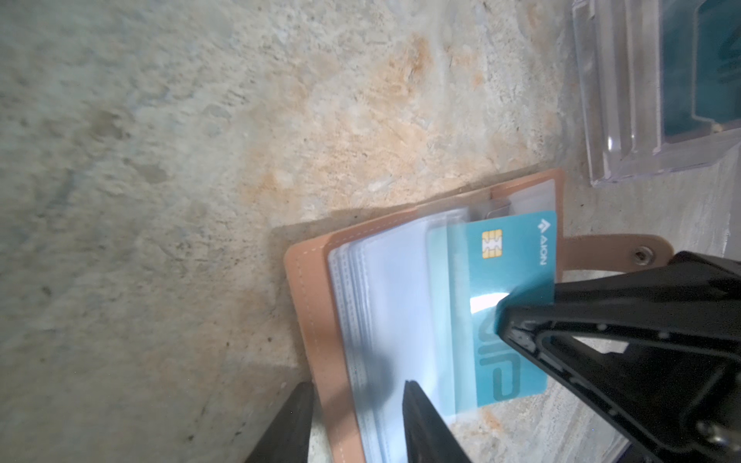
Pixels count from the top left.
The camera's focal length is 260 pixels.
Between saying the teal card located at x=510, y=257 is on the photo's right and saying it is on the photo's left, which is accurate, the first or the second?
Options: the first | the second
the first
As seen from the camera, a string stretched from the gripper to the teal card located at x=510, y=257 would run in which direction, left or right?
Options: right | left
right
